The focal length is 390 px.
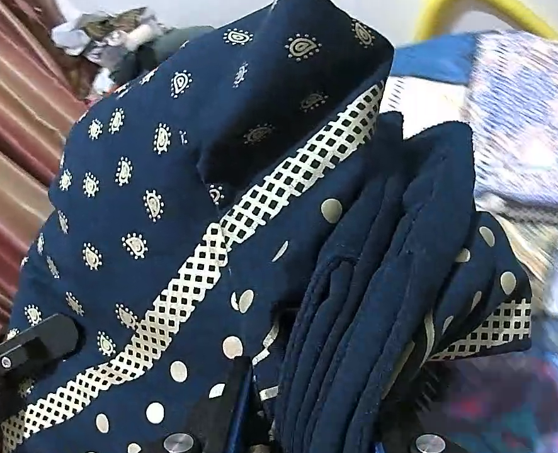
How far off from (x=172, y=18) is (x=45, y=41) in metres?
0.657

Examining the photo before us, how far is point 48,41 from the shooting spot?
1525 millimetres

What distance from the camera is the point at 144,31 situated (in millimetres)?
1397

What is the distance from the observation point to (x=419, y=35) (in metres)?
1.156

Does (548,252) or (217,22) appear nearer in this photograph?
(548,252)

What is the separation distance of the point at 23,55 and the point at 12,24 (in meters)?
0.198

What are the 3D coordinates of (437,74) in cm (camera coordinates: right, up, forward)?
(22.3, 22.6, 50.0)

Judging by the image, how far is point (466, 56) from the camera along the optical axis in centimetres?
48.9

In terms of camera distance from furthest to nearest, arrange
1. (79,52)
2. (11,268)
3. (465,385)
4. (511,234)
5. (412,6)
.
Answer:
1. (79,52)
2. (11,268)
3. (412,6)
4. (511,234)
5. (465,385)

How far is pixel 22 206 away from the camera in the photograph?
1.425 meters

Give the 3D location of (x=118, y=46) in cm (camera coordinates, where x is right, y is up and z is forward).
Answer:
(-66.3, 76.1, 139.8)

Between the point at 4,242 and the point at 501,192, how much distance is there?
5.620 ft

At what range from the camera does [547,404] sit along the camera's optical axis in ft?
0.647

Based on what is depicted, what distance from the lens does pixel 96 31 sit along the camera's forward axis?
1.621 meters

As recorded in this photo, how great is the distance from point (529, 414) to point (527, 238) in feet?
0.514

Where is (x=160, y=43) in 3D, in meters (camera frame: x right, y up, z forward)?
(-0.462, 0.725, 1.357)

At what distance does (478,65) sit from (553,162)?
0.669 feet

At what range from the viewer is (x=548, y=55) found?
380mm

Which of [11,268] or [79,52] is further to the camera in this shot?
[79,52]

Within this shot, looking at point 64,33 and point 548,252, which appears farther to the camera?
point 64,33

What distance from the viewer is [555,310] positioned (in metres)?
0.230

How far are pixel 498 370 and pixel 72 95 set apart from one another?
1887 mm

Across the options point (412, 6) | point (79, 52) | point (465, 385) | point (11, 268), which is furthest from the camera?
point (79, 52)
